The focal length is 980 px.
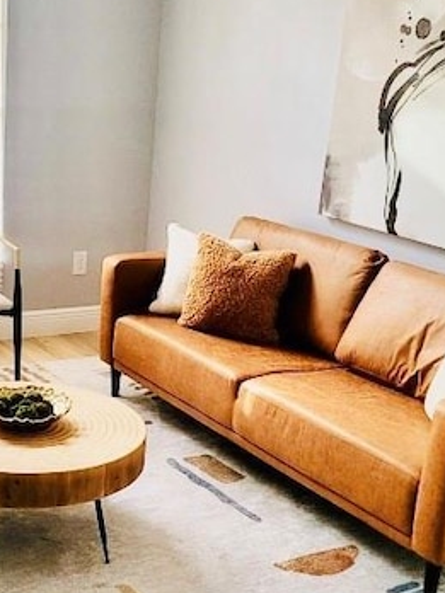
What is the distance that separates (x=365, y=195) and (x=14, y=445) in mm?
1886

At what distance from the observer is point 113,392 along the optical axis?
4230mm

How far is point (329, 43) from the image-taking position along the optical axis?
417cm

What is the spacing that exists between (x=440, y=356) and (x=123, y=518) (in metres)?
1.19

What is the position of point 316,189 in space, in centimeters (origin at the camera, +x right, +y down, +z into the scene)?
(39, -45, 428)

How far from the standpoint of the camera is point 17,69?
4.74 meters

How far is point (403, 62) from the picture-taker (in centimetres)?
379

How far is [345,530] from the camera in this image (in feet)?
10.6

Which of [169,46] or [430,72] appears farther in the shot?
[169,46]

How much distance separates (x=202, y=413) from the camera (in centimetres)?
366

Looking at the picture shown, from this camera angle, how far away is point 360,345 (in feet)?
12.0

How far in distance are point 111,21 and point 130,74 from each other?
0.90 feet

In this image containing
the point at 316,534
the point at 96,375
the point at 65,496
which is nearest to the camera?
the point at 65,496

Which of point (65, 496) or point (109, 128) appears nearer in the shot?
point (65, 496)

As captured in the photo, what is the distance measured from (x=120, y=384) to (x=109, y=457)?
63.5 inches

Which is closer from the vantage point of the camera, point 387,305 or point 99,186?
point 387,305

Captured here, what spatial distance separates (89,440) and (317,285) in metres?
1.40

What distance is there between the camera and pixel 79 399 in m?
3.16

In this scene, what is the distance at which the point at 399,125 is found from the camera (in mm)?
3810

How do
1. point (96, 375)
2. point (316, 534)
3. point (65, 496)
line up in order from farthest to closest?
point (96, 375) → point (316, 534) → point (65, 496)

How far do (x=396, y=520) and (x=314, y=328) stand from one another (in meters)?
1.16

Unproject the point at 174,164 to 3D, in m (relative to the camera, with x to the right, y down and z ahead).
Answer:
(-0.25, -0.67, 5.13)

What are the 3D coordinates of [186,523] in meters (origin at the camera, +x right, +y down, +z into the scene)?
(-0.12, 0.74, 3.15)
